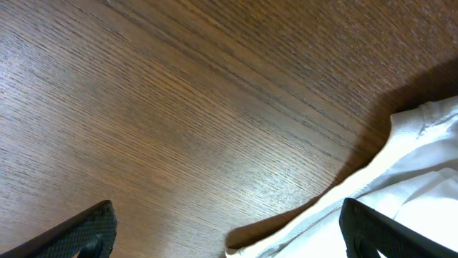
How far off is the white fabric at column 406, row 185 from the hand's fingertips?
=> 5.3 inches
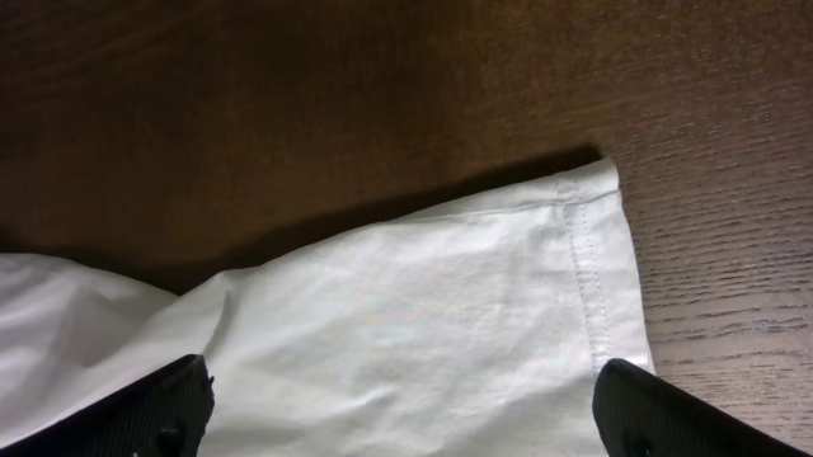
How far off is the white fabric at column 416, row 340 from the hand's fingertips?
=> 3.5 inches
